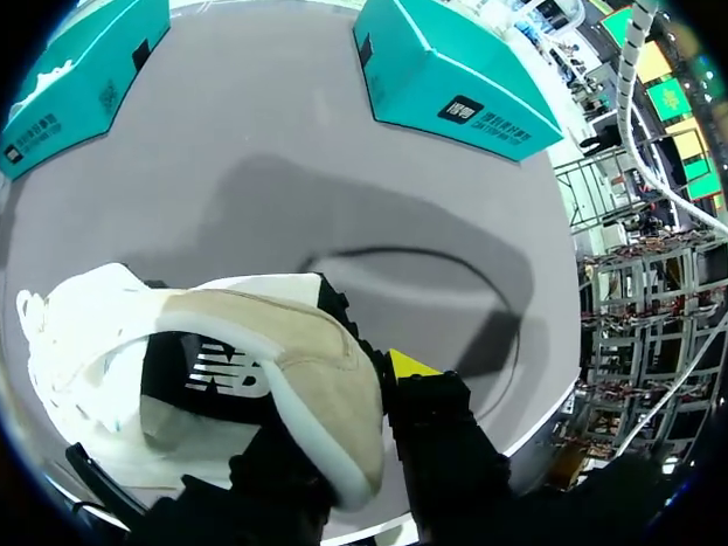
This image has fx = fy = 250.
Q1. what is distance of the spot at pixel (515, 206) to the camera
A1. about 16.0 in

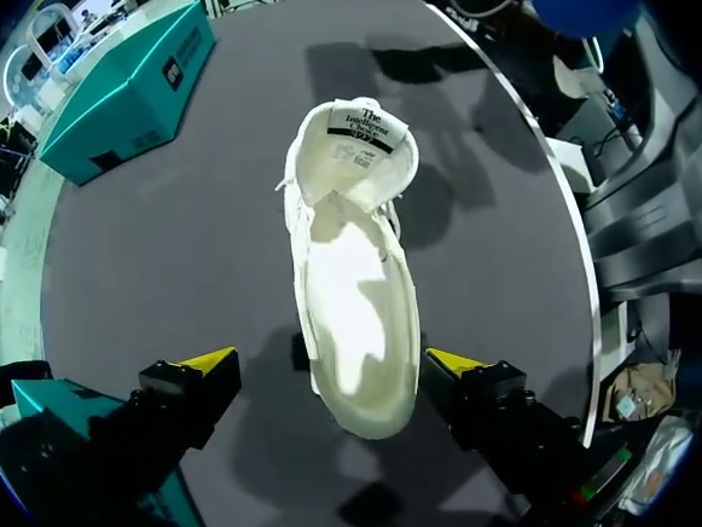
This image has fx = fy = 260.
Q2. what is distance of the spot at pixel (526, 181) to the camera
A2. about 11.8 in

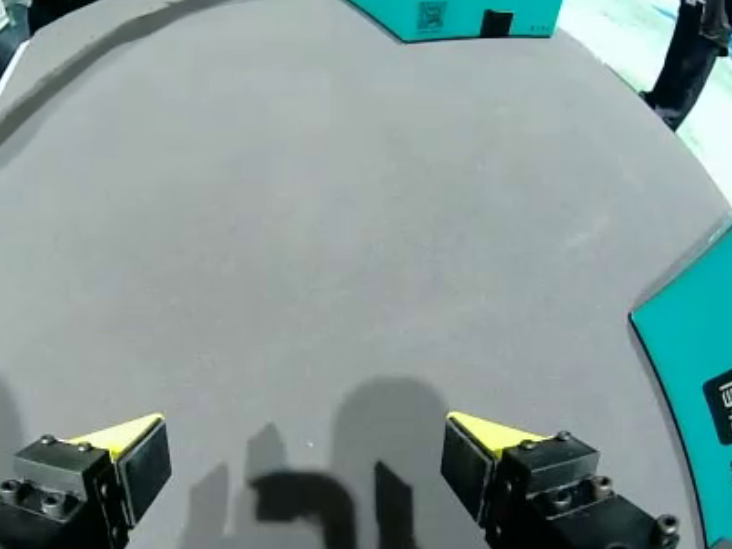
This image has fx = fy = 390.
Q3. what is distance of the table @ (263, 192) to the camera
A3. about 11.6 in

